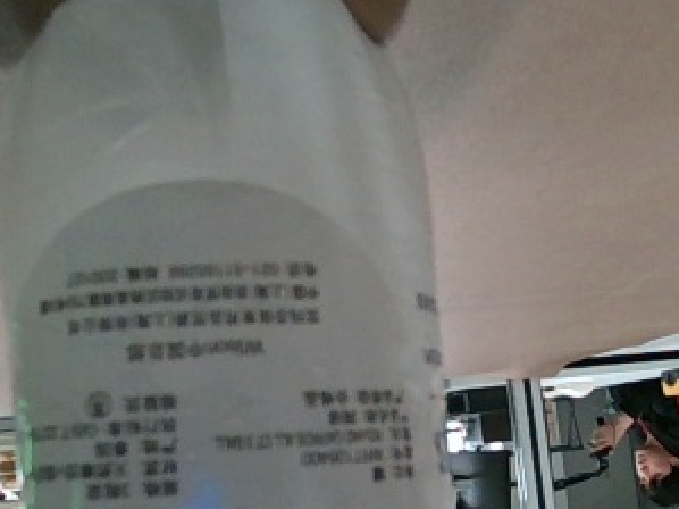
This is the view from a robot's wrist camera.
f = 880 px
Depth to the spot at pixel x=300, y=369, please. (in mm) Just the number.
112

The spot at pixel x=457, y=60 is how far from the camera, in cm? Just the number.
16.0

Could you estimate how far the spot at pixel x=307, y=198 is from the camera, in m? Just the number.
0.117

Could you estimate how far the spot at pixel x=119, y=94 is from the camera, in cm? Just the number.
11.6

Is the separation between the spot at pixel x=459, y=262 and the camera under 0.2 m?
no

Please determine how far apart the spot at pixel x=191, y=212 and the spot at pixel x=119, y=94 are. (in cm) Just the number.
1.9

